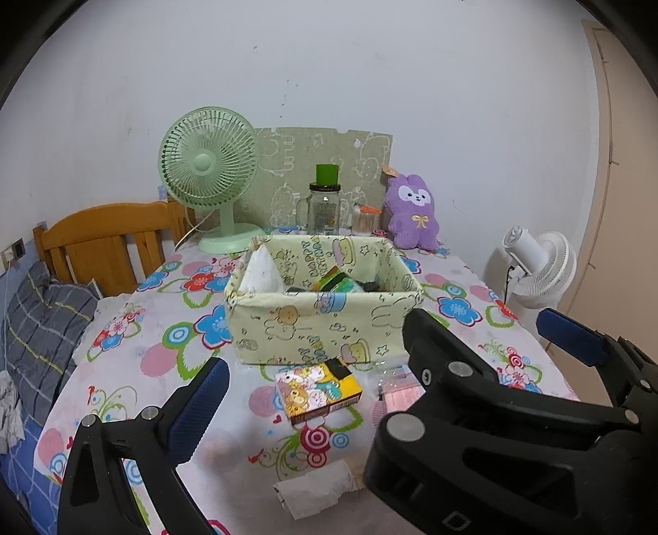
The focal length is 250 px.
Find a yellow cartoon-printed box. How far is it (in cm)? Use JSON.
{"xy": [302, 327], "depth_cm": 24.0}
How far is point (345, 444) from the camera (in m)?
0.195
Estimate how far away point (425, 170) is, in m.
0.644
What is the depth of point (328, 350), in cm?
26.0
